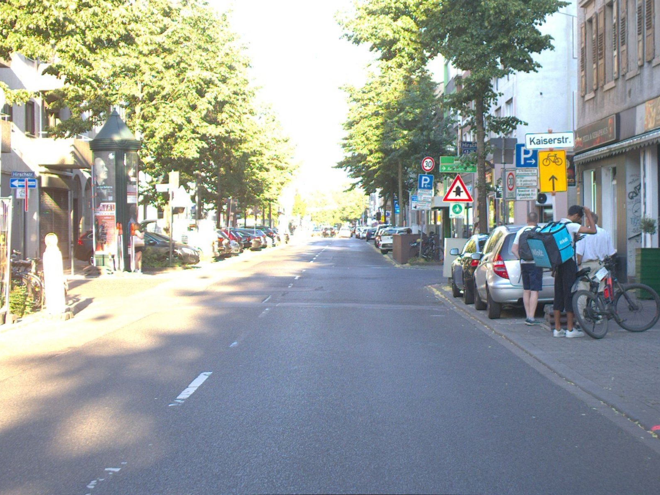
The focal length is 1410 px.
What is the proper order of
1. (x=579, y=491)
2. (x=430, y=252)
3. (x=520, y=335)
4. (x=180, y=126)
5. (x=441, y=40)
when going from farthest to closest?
(x=430, y=252), (x=180, y=126), (x=441, y=40), (x=520, y=335), (x=579, y=491)

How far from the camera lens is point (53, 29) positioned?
24.1 metres

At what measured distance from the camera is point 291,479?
851 centimetres

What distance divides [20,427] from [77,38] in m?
14.7

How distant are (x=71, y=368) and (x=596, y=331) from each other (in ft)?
23.5

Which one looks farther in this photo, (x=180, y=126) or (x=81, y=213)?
(x=81, y=213)

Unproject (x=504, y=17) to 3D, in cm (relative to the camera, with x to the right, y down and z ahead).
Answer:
(405, -530, 3270)

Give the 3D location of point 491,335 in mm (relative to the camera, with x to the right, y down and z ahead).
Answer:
(2384, 1296, 20858)

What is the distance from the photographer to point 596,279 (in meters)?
19.2

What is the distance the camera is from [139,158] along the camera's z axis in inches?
1860

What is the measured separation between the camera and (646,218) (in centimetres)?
3389

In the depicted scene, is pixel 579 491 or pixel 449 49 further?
pixel 449 49

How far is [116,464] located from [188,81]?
41177 millimetres

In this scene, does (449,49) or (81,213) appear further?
(81,213)

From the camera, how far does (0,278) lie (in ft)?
74.4

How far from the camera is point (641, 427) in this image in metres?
11.1

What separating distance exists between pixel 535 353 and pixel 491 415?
637 centimetres

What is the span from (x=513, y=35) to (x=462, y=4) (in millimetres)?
1610

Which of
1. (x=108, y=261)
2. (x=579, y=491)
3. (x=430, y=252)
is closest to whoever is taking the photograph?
(x=579, y=491)

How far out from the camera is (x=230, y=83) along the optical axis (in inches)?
1924

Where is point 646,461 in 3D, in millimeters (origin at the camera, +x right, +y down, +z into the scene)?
(2118, 1421, 9428)

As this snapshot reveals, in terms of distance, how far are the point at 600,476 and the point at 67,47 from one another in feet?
59.6

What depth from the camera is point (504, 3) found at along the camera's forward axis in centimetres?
3114
